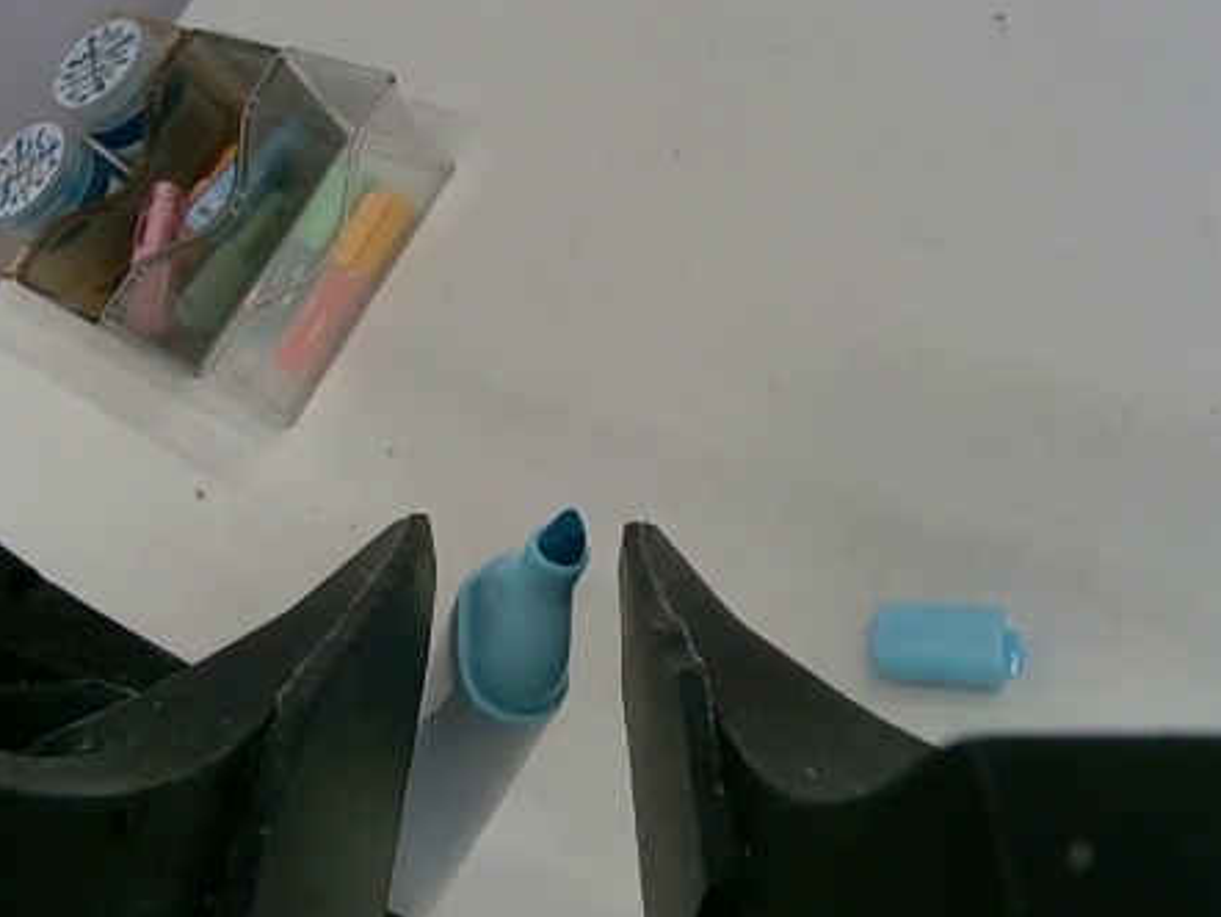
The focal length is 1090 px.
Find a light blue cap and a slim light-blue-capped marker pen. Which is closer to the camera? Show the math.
Light blue cap: pixel (921, 642), depth ≈ 33.5 cm
Slim light-blue-capped marker pen: pixel (479, 733), depth ≈ 15.0 cm
Compare the depths: 15.0 < 33.5
Closer to the camera: slim light-blue-capped marker pen
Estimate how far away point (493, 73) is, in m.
0.549
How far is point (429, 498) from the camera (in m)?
0.457
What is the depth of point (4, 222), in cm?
55.2
